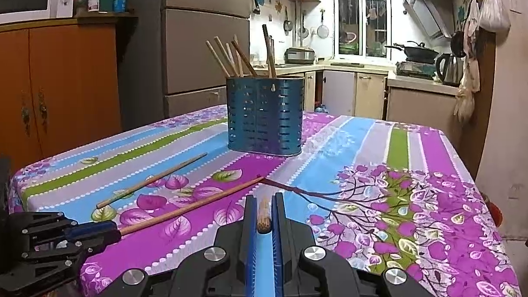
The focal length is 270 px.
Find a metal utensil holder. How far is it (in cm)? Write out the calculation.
Pixel: (264, 107)
Edges: (227, 116), (301, 117)
Size in the image = √((301 − 227)² + (117 − 116)²) = 74 px
True size ≈ 13.8 cm
Distance from the camera = focal length × true size / size in the image = 270 × 13.8 / 74 = 50.4 cm
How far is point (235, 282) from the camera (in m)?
0.070
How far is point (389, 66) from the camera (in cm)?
296.4
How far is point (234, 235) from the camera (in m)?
0.094
